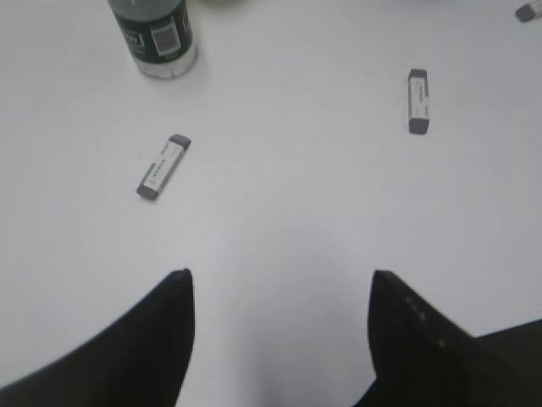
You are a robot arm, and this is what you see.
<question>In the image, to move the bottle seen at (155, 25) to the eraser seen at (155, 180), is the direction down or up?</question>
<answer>down</answer>
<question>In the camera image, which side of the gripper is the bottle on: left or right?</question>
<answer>left</answer>
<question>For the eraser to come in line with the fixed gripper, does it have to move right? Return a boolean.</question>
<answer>True</answer>
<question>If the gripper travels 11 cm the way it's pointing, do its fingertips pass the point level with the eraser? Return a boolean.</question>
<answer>False</answer>
